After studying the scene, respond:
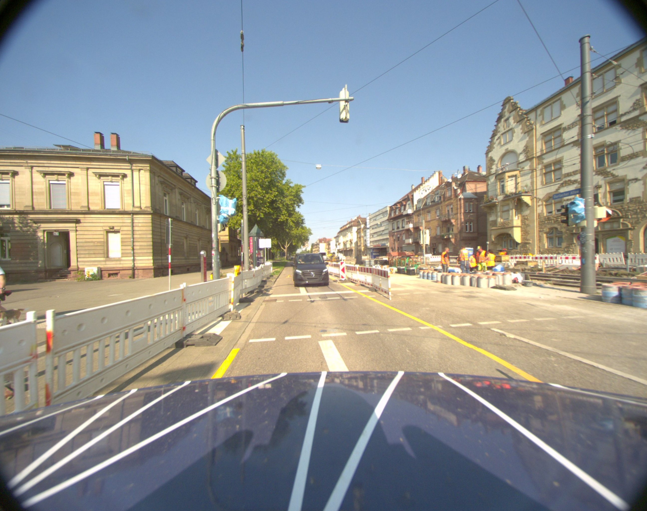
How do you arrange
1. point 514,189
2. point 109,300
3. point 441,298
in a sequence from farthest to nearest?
point 514,189
point 109,300
point 441,298

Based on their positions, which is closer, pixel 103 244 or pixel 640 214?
pixel 103 244

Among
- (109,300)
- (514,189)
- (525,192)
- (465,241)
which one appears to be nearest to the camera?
(109,300)

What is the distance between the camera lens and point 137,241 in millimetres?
18133

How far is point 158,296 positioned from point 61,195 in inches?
645

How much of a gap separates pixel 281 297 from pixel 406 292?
556 centimetres

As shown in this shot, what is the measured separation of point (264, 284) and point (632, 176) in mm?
31928

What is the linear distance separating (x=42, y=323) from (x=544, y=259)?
31.7 meters

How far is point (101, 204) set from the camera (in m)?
17.8

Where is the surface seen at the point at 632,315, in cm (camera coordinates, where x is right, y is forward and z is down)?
(785, 579, 145)

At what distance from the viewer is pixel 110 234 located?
18143 millimetres

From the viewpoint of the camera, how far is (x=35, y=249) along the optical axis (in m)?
17.2

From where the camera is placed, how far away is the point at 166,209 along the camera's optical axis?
21.4 metres

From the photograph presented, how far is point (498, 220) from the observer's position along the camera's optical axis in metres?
30.7

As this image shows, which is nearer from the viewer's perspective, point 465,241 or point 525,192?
point 525,192

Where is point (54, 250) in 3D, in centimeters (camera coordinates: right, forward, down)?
(-2160, 1812, -61)

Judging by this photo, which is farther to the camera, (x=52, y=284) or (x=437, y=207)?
(x=437, y=207)

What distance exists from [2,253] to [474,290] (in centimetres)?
3186

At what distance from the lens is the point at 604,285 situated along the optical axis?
11151 millimetres

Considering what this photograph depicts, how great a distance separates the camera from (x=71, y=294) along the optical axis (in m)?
11.4

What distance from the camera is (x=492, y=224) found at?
108ft

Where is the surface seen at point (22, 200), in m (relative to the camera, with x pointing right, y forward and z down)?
(-22.79, 17.15, -4.33)

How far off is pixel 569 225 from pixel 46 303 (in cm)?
1993
